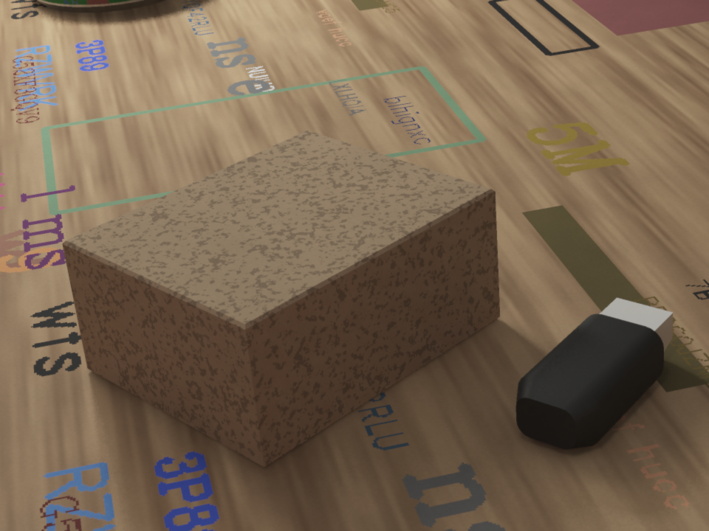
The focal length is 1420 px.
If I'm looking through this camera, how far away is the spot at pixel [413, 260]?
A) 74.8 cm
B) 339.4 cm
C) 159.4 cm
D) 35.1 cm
D
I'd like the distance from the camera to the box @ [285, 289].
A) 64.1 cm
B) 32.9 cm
B
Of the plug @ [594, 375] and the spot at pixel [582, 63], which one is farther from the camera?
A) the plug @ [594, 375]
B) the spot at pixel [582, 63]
B
